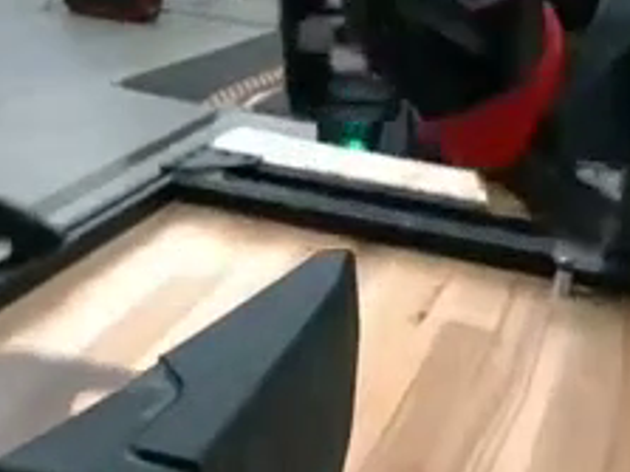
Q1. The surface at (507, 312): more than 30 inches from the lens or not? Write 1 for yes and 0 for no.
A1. 0

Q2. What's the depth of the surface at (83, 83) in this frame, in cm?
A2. 386 centimeters

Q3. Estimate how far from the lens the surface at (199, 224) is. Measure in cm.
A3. 71 centimeters

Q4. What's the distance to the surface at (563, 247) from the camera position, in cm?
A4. 64 centimeters

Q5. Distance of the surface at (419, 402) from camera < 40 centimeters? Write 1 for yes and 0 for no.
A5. 0

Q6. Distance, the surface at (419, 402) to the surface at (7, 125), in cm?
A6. 309 centimeters

